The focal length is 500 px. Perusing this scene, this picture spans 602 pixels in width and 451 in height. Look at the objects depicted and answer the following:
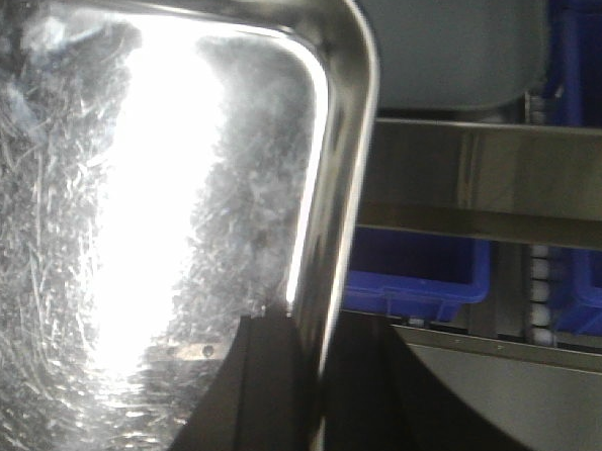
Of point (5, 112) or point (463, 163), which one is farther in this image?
point (463, 163)

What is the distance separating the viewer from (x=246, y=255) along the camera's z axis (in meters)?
0.14

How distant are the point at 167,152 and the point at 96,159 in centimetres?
2.1

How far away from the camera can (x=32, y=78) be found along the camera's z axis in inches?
6.08

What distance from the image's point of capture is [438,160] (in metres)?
0.23

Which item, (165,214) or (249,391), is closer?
(249,391)

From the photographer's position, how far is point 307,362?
10.4 centimetres

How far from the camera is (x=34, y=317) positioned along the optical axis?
0.488ft

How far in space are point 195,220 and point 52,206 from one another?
0.04 meters

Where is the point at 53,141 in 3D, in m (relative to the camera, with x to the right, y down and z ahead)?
(-0.074, -0.025, 0.152)

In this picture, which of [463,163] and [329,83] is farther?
[463,163]

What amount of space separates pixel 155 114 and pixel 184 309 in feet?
0.19

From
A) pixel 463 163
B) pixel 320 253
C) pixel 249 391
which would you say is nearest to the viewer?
pixel 249 391

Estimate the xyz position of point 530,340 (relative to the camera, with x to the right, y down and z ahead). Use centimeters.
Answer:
(37.4, 18.7, 82.7)

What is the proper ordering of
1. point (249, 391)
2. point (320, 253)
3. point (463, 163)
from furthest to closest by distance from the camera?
point (463, 163) → point (320, 253) → point (249, 391)

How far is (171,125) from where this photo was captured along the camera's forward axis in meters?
0.15

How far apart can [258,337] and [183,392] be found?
0.159 ft

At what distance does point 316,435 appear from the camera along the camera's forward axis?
95mm

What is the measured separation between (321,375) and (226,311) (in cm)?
5.3

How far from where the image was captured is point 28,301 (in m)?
0.15

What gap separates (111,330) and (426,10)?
24.0cm

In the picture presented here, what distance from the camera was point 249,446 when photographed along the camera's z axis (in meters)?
0.07

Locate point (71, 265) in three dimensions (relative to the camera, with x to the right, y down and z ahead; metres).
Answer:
(-0.067, 0.012, 0.148)
